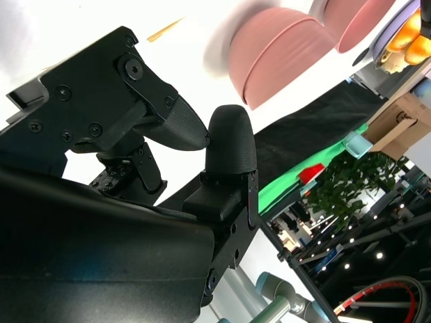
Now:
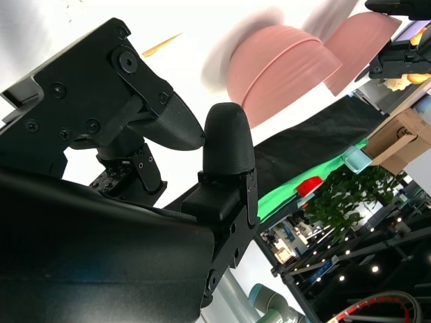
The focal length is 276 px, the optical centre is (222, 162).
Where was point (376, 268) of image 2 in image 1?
[380, 254]
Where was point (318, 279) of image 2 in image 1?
[323, 268]
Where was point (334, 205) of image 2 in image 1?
[336, 193]
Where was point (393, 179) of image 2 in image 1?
[394, 166]
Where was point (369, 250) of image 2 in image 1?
[373, 237]
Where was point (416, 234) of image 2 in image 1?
[419, 219]
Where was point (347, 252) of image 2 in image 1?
[351, 240]
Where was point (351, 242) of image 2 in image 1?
[355, 230]
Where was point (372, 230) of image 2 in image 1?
[375, 217]
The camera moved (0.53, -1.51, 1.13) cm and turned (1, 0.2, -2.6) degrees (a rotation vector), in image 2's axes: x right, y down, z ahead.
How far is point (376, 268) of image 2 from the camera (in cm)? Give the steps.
In image 1: (380, 254)
Lens distortion: small
Corrected for the turn = (380, 254) rotated by (-1, -0.2, 2.6) degrees = (375, 266)
Shift in y = 266 - 268 = -2 px, too small to triangulate
Depth ≈ 460.8 cm
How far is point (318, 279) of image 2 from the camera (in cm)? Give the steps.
In image 1: (323, 268)
Lens distortion: small
Corrected for the turn = (323, 268) rotated by (-1, -0.2, 2.6) degrees = (318, 278)
Shift in y = 278 - 279 = -1 px, too small to triangulate
Depth ≈ 512.4 cm
